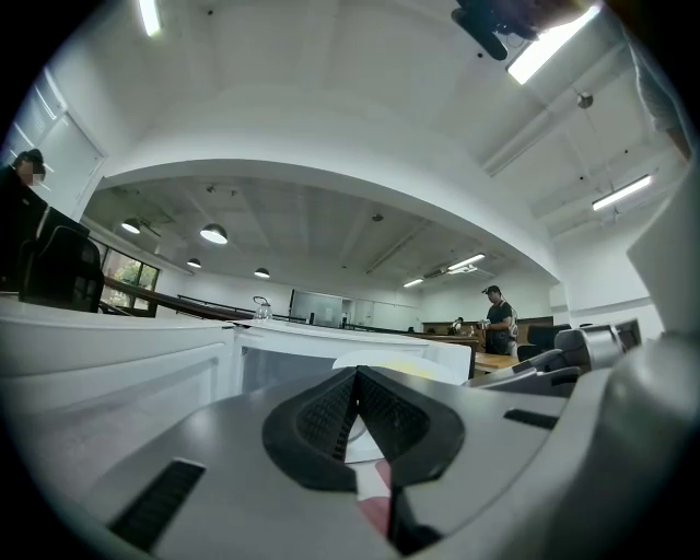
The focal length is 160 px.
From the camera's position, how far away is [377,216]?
2.686 m

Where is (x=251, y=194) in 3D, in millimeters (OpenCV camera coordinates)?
(-1970, -1721, 2673)

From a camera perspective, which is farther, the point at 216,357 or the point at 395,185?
the point at 395,185

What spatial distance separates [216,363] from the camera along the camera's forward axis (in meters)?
0.151

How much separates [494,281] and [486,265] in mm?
586

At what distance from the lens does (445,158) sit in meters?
1.654

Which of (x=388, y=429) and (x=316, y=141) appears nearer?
(x=388, y=429)

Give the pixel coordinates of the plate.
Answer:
(410, 366)

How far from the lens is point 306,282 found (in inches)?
201.14

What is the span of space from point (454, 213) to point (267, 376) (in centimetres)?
185.4

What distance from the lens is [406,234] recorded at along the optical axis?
138.82 inches

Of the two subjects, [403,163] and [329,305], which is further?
[329,305]

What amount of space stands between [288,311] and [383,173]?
480.2cm

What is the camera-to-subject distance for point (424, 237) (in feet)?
11.533

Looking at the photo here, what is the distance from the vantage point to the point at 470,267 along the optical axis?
12.541 feet

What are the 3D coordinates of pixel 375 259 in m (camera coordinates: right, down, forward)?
(0.658, -0.677, 4.741)

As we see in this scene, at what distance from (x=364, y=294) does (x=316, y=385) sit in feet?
17.343

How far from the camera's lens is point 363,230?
11.726ft
